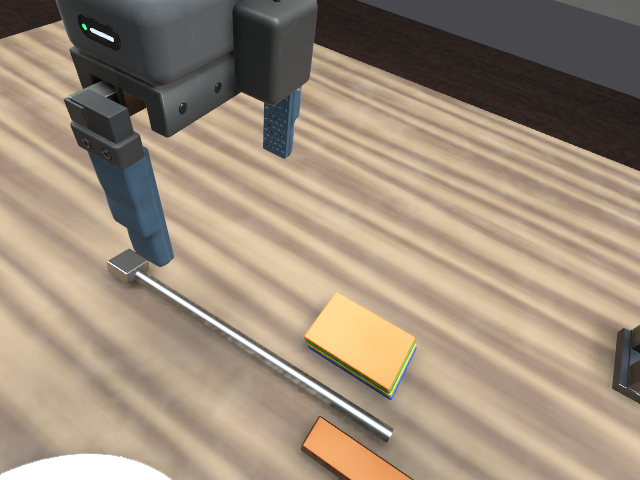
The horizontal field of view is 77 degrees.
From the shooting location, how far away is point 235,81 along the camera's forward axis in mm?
172

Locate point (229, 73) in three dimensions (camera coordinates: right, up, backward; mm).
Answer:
(-38, 70, -169)

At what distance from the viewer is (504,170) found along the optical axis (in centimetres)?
64.3

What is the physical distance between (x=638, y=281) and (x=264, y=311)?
19.00 inches

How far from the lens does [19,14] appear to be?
2470 millimetres

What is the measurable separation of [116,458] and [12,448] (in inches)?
3.54

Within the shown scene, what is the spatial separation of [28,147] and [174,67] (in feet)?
1.777

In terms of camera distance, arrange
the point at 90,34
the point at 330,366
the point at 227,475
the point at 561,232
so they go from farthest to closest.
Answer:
1. the point at 561,232
2. the point at 330,366
3. the point at 227,475
4. the point at 90,34

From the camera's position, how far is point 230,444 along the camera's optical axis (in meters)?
0.340

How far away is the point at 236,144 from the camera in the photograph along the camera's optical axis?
0.606 m

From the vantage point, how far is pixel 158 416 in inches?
13.70

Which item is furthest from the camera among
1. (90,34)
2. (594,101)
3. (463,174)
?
(594,101)

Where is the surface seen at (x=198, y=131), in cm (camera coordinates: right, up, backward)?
(-18.7, 16.7, -61.6)

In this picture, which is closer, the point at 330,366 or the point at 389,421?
the point at 389,421

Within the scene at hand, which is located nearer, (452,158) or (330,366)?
(330,366)

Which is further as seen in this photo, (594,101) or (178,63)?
(594,101)

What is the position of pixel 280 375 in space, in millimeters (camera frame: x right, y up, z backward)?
(-38, -130, -384)

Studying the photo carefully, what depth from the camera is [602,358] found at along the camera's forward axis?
0.438m

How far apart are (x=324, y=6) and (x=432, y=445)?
3437mm

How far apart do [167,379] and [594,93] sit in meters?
3.257

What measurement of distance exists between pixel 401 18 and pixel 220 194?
3.224 meters

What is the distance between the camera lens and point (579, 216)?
590 millimetres

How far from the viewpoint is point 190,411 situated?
0.354 metres
